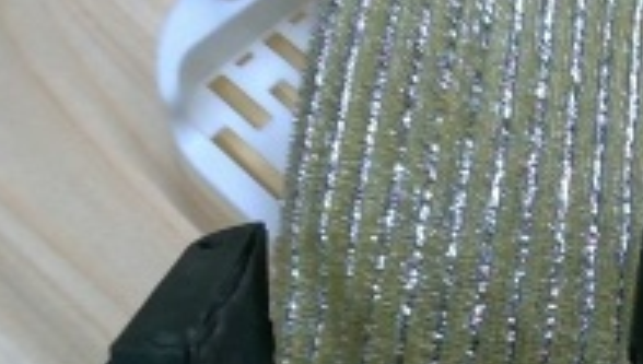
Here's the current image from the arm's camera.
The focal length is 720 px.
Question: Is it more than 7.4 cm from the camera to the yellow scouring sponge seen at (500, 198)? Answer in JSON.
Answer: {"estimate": true}

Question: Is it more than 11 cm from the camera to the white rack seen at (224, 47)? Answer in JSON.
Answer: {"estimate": true}

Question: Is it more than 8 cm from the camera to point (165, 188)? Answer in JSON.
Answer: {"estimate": true}

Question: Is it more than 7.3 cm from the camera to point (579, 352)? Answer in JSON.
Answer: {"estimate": true}

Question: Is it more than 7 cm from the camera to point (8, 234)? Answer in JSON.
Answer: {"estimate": true}

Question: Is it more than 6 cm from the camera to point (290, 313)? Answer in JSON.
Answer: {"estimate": true}

